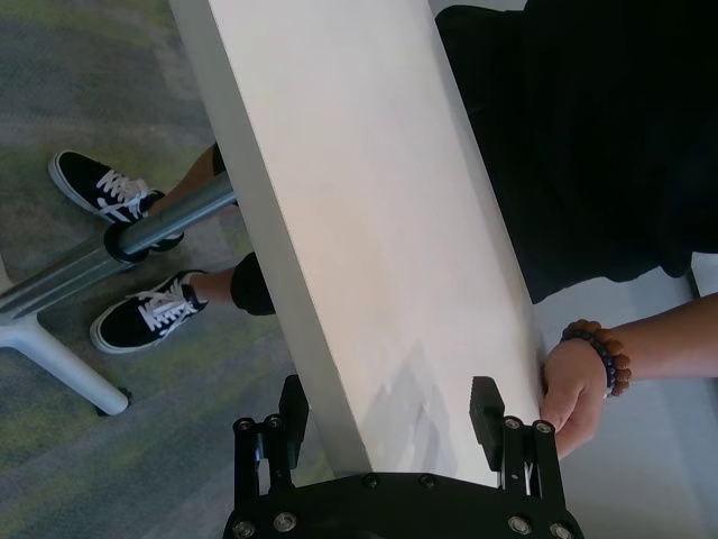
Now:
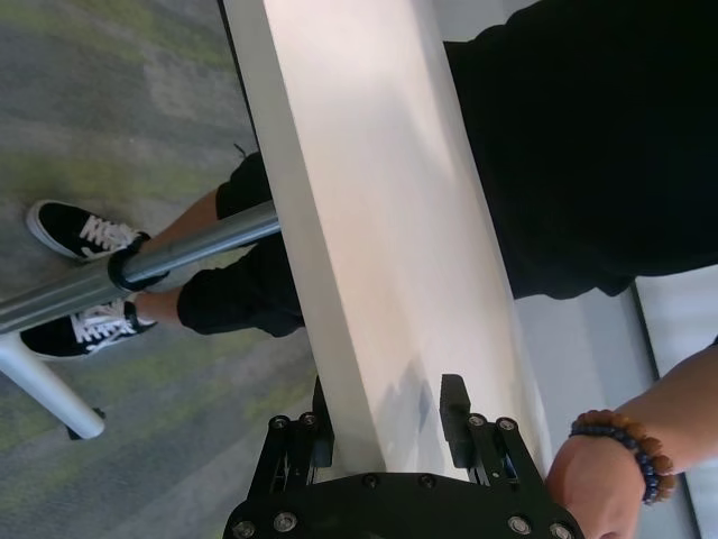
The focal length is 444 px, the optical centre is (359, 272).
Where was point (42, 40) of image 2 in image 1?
[54, 34]
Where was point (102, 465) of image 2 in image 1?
[160, 448]
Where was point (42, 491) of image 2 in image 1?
[109, 475]
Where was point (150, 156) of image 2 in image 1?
[172, 143]
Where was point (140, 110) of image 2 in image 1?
[157, 97]
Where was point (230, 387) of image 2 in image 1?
[272, 366]
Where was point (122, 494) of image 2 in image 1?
[182, 474]
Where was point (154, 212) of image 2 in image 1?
hidden
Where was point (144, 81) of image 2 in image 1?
[157, 66]
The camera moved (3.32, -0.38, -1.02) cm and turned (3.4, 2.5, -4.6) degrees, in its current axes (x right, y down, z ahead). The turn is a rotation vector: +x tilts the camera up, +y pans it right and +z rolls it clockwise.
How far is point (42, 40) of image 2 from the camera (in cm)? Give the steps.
Same point in image 1: (54, 34)
Lens distortion: small
Corrected for the turn = (54, 34) rotated by (-3.4, -2.5, 4.6) degrees = (54, 36)
Parallax in x = 54 - 42 = 12 px
Pixels from centre = 54 - 359 = -305 px
Depth = (focal length × move right - pixels from centre × move ahead) / parallax = (444 × 3.32 - (-305) × (-1.02)) / 12 = (1474.08 - 311.1) / 12 = 1162.98 / 12 = 96.9 cm
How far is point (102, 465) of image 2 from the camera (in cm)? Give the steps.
Same point in image 1: (160, 448)
Lens distortion: small
Corrected for the turn = (160, 448) rotated by (-3.4, -2.5, 4.6) degrees = (116, 465)
Parallax in x = 116 - 102 = 14 px
Pixels from centre = 116 - 359 = -243 px
Depth = (focal length × move right - pixels from centre × move ahead) / parallax = (444 × 3.32 - (-243) × (-1.02)) / 14 = (1474.08 - 247.86) / 14 = 1226.22 / 14 = 87.6 cm
